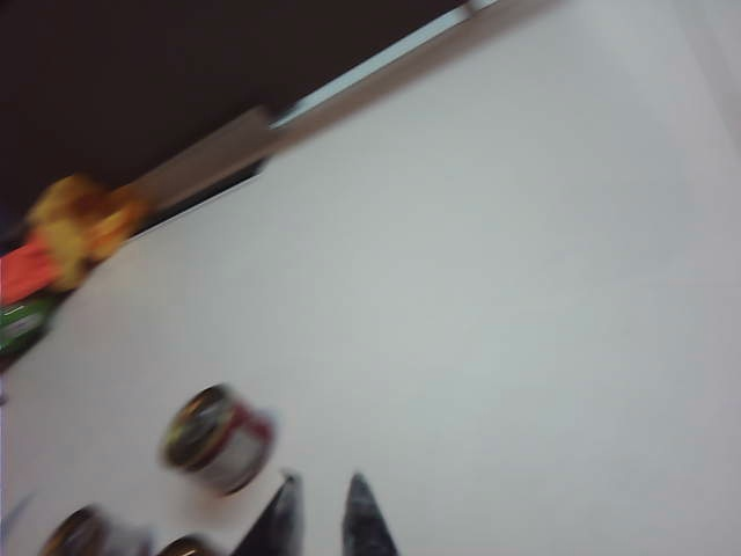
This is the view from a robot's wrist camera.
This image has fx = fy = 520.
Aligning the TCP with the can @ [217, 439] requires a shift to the left.
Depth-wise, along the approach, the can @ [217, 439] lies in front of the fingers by 0.139 metres.
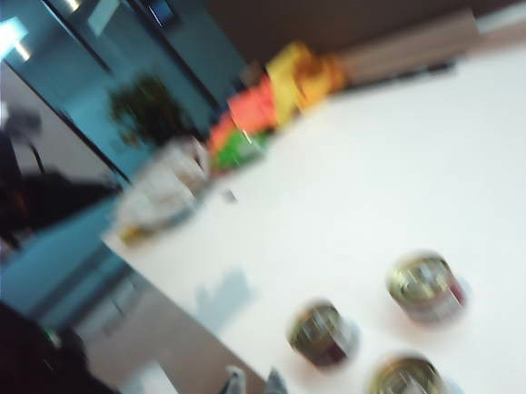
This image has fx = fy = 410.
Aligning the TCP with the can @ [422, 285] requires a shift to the right.
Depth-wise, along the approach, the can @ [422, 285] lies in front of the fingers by 0.203 metres.
